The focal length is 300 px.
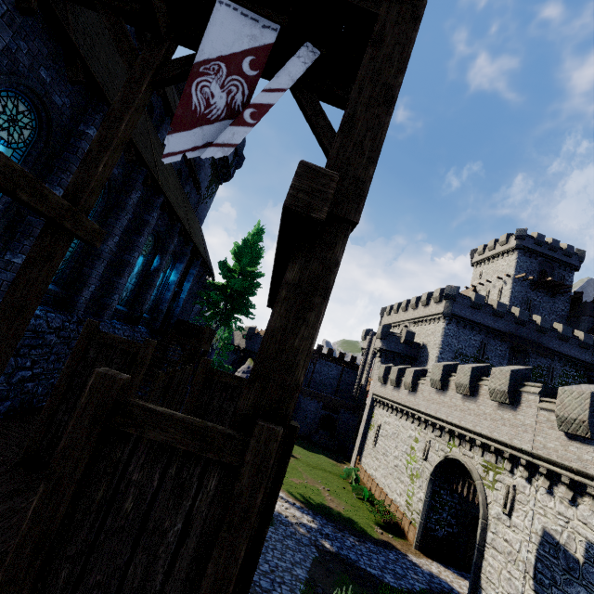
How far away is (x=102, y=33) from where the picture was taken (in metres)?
9.13

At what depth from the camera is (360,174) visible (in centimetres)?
214

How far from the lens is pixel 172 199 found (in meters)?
14.6

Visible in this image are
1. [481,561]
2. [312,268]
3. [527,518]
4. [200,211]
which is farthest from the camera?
[200,211]

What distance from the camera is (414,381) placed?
25391 millimetres

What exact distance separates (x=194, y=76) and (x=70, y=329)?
29.8 feet

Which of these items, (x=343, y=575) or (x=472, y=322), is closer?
(x=343, y=575)

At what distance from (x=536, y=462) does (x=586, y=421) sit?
326 centimetres

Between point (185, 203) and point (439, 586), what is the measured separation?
1044 inches

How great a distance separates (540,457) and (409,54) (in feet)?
57.7

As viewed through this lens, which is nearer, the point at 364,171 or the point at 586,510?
the point at 364,171

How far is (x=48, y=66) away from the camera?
22.4 ft

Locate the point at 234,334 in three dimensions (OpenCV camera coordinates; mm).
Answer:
(-9921, 5952, 47031)

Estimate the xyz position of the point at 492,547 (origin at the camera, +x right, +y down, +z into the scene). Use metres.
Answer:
(9.65, 12.36, 14.67)

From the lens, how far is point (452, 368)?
71.6ft

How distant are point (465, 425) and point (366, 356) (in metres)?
27.6

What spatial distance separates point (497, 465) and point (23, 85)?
23.5 m

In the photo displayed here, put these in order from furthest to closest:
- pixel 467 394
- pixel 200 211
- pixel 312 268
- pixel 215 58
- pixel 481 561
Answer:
pixel 200 211 > pixel 467 394 > pixel 481 561 > pixel 215 58 > pixel 312 268

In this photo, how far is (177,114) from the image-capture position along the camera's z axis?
503 centimetres

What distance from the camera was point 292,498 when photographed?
20688mm

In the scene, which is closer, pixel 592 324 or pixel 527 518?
pixel 527 518

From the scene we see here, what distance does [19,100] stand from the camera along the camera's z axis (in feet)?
21.5

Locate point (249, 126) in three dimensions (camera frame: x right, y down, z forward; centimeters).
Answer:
(-78, -277, 484)
